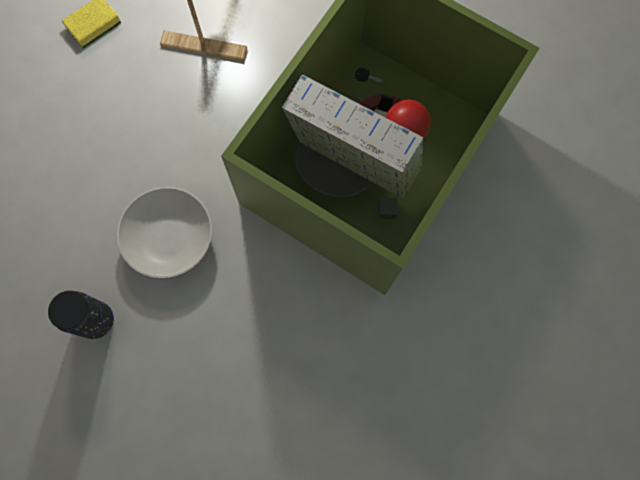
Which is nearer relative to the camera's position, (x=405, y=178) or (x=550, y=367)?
(x=405, y=178)

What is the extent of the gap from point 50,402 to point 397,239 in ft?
2.07

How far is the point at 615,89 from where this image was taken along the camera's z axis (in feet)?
3.80

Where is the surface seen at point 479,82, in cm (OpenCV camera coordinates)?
(27.4, -27.0, 107.1)

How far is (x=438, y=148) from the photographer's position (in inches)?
44.19

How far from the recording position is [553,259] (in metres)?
1.08

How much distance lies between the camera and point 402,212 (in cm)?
109.2

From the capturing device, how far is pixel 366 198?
3.600ft

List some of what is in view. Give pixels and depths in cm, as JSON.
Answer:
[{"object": "bowl", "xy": [164, 232], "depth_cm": 107.7}, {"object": "sponge", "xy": [91, 22], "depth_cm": 115.3}]

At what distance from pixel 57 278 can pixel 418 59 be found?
2.413 ft

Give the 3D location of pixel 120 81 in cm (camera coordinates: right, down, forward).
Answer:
(-36.9, -29.3, 115.2)

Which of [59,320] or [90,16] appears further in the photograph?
[90,16]

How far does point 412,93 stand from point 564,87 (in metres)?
0.28

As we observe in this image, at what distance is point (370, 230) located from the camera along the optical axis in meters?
1.08

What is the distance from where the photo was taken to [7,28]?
3.864 feet

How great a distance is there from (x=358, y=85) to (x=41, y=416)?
0.78 meters

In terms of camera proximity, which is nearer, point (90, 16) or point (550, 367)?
point (550, 367)

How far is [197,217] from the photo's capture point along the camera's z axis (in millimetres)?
1073
